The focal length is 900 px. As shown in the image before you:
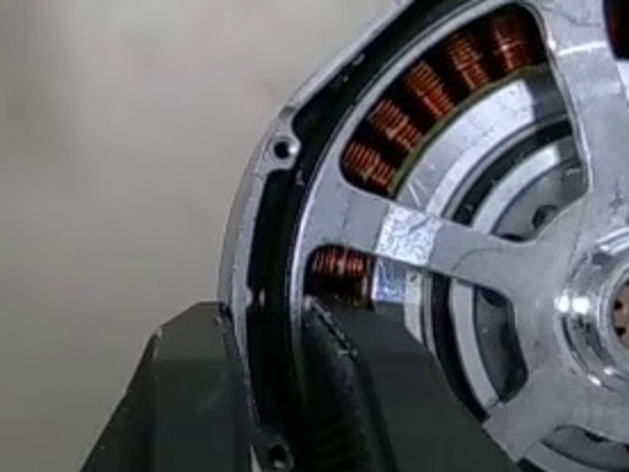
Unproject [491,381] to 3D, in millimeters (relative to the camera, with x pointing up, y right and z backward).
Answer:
(-16, 18, -100)

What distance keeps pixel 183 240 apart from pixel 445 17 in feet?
0.219

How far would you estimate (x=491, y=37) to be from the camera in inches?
3.98

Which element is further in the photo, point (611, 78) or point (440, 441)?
point (611, 78)

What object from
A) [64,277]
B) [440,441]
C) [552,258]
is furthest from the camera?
[64,277]

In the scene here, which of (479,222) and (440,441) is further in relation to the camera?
(479,222)

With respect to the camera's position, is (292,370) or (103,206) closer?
(292,370)

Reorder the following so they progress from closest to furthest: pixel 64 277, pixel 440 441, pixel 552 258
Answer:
pixel 440 441
pixel 552 258
pixel 64 277

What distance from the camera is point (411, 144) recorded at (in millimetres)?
101

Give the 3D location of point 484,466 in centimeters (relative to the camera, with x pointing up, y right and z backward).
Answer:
(-1.7, 1.3, -7.1)

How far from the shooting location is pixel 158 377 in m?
0.076

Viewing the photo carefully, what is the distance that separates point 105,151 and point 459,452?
0.097 metres

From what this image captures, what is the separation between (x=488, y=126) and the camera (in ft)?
0.329

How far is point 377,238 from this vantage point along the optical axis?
0.097 m

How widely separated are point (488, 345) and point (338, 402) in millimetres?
27

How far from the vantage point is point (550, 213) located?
100 millimetres

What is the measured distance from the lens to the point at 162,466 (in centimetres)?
6.6

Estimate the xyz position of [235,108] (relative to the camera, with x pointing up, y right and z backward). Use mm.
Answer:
(21, -13, -151)

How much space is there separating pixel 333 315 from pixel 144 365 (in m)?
0.019

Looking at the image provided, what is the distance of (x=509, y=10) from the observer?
100 mm

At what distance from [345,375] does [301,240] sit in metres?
0.021

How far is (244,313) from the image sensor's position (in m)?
0.097
